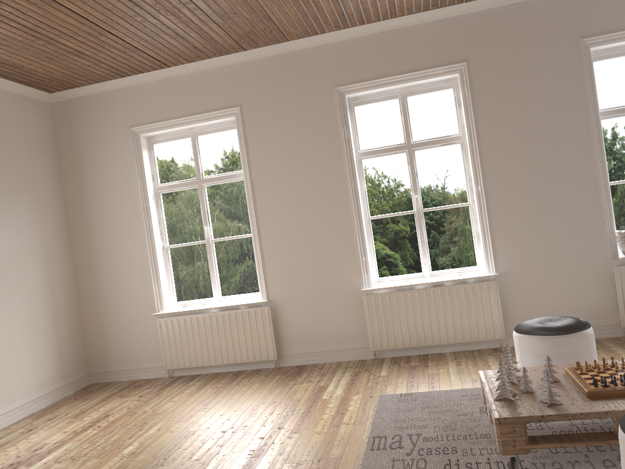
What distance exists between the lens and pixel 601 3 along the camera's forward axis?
4.64 meters

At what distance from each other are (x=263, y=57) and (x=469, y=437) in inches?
152

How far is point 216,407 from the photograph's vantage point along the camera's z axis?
4.29 meters

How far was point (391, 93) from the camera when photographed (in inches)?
205

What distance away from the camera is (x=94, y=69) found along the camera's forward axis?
5.16m

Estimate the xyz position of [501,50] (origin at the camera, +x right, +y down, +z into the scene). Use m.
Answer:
(1.68, -1.64, 4.82)

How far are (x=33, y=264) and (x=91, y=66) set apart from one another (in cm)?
196

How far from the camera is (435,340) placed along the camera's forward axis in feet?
16.3

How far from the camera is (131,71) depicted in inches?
211

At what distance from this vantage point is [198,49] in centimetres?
501

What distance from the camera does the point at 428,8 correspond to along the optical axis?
480cm

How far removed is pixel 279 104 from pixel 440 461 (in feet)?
11.8

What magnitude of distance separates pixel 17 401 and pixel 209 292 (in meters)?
1.97

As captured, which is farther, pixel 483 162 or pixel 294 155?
pixel 294 155

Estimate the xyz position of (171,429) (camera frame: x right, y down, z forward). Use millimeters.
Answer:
(-1024, 1413, 3922)

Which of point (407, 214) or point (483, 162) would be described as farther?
point (407, 214)

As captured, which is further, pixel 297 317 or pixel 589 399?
pixel 297 317

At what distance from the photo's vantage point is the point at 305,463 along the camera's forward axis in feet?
9.95

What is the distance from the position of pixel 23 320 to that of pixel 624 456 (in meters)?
4.84

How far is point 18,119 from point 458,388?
185 inches

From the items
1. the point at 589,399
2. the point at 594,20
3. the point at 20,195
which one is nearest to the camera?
the point at 589,399

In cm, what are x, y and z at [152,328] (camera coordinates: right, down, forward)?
(-166, 97, 561)

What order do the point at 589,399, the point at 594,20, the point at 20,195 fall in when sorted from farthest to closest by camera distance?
1. the point at 20,195
2. the point at 594,20
3. the point at 589,399
